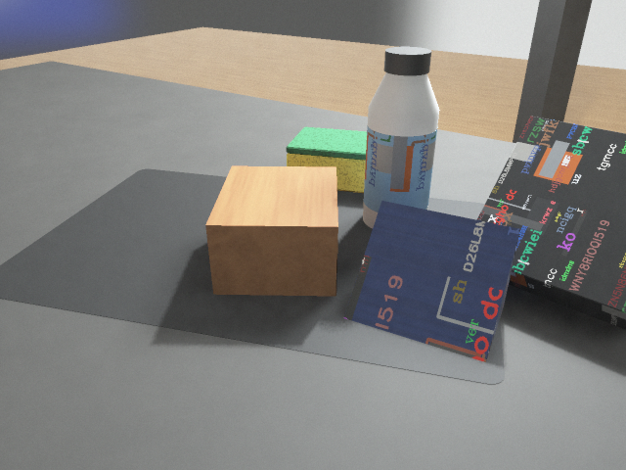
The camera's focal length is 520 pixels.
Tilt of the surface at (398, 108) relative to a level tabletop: 65 degrees
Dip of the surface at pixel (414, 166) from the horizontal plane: 90 degrees
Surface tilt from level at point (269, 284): 90 degrees
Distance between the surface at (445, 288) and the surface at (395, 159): 11 centimeters
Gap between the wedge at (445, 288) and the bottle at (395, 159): 5 centimeters
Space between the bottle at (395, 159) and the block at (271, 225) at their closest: 2 centimeters
